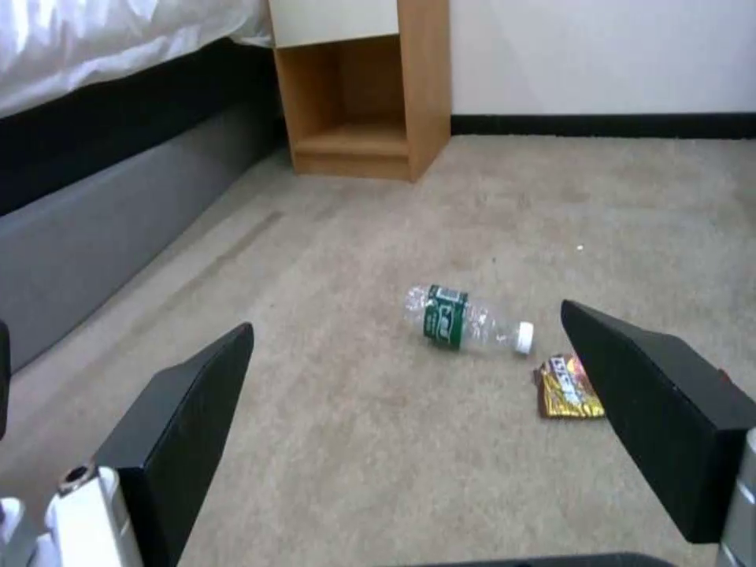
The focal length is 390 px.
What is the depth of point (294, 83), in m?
1.13
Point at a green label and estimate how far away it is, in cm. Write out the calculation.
Pixel: (445, 309)
Edges: (424, 314), (463, 320)
Size in pixels = √((463 − 424)² + (320 − 314)²) = 39 px
Real size ≈ 5.4 cm
Distance = focal length × real size ÷ size in pixels = 390 × 5.4 ÷ 39 = 54.0 cm
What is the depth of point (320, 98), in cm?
123.7
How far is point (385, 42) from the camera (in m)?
1.22
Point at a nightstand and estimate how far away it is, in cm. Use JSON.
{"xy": [361, 64], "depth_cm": 128.6}
